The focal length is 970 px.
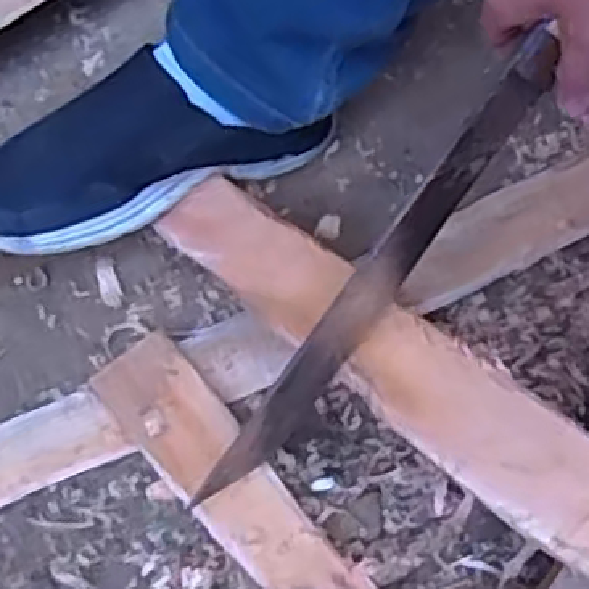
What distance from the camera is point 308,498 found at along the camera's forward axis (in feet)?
2.168

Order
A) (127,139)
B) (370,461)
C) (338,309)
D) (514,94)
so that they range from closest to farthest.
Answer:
1. (514,94)
2. (338,309)
3. (127,139)
4. (370,461)

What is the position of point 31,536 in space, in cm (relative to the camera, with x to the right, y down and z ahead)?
(-18.4, 16.9, 69.4)

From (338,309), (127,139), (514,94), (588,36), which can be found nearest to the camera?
(588,36)

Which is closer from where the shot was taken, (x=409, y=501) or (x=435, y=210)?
(x=435, y=210)

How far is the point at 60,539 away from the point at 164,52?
347mm

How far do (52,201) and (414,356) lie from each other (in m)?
0.247

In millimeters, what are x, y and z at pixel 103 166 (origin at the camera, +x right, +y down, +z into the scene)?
(-121, -81, 616)

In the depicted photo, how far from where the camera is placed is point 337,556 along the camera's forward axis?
621 mm

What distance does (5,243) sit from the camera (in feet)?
2.024

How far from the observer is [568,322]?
0.713 meters

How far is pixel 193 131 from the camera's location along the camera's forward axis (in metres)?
0.623

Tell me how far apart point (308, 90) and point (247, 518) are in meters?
0.280

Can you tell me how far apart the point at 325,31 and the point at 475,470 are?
0.264 m

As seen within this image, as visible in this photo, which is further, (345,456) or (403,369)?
(345,456)

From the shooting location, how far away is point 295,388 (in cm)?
54.3

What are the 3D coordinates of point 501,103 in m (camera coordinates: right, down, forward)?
(0.100, -0.092, 0.462)

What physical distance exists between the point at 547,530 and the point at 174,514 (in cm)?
29.2

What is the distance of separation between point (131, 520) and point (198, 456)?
0.314ft

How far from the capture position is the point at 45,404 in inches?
27.21

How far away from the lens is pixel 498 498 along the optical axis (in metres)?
0.486

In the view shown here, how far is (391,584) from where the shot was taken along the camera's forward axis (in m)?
0.641

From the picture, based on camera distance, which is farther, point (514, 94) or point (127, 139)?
point (127, 139)
